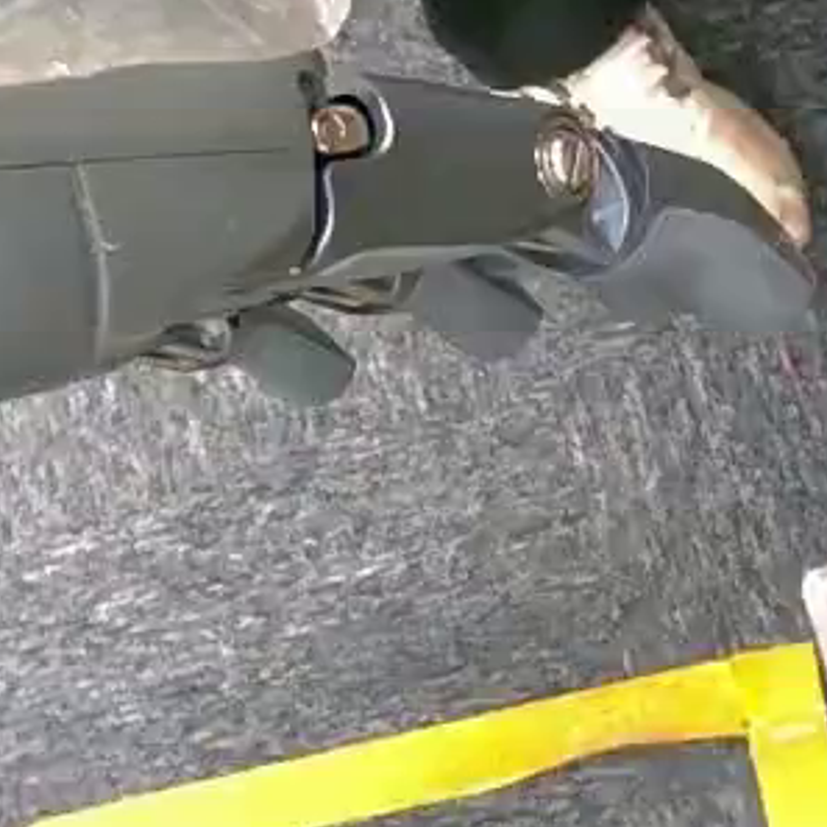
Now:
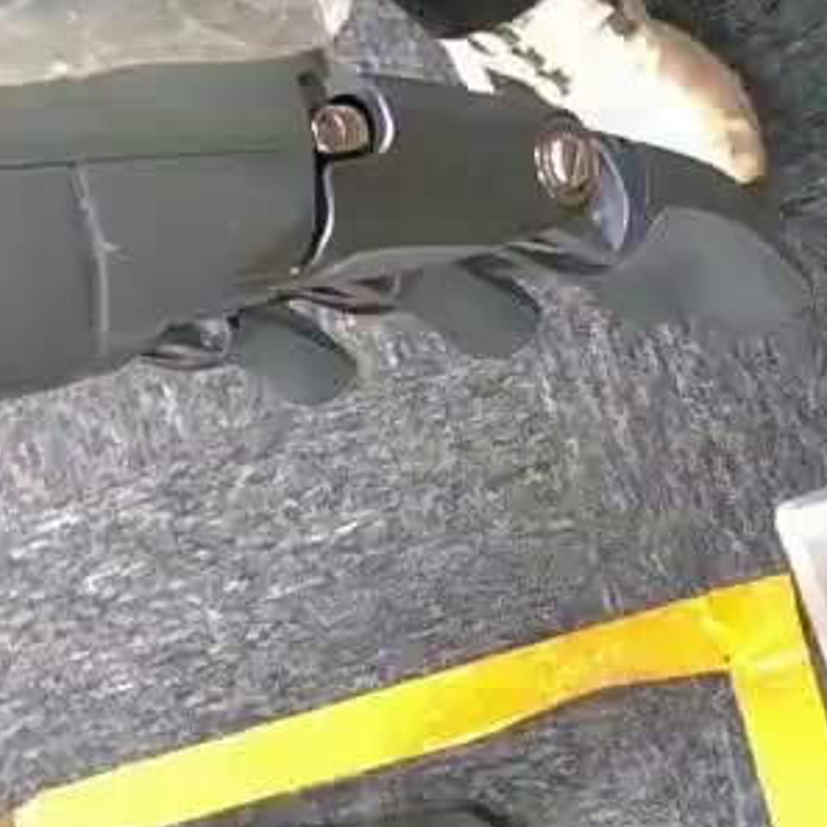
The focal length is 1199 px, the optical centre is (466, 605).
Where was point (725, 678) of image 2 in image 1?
[743, 743]
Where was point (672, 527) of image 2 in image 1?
[697, 589]
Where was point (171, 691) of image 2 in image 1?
[179, 725]
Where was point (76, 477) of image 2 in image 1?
[94, 504]
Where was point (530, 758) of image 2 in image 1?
[540, 813]
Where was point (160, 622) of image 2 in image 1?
[171, 654]
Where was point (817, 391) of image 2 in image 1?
out of view
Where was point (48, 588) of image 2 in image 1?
[59, 614]
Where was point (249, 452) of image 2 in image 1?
[271, 488]
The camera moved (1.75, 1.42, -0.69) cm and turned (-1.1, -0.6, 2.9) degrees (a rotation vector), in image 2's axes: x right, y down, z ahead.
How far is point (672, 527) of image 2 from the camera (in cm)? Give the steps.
Match in image 1: (697, 589)
Lens distortion: small
With the camera's turn undone = (697, 589) rotated by (1.1, 0.6, -2.9) degrees = (708, 554)
Shift in x = 708 − 672 = 36 px
Pixels from centre = 708 − 466 = 242 px
Depth = (focal length × move right − pixels from centre × move ahead) ÷ shift = (1199 × 1.75 − 242 × (-0.69)) ÷ 36 = (2098.25 − (-166.98)) ÷ 36 = 2265.23 ÷ 36 = 62.9 cm
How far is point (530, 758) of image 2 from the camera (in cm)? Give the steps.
Match in image 1: (540, 813)
Lens distortion: small
With the camera's turn undone = (540, 813) rotated by (1.1, 0.6, -2.9) degrees = (562, 785)
Shift in x = 562 − 530 = 32 px
Pixels from centre = 562 − 466 = 96 px
Depth = (focal length × move right − pixels from centre × move ahead) ÷ shift = (1199 × 1.75 − 96 × (-0.69)) ÷ 32 = (2098.25 − (-66.24)) ÷ 32 = 2164.49 ÷ 32 = 67.6 cm
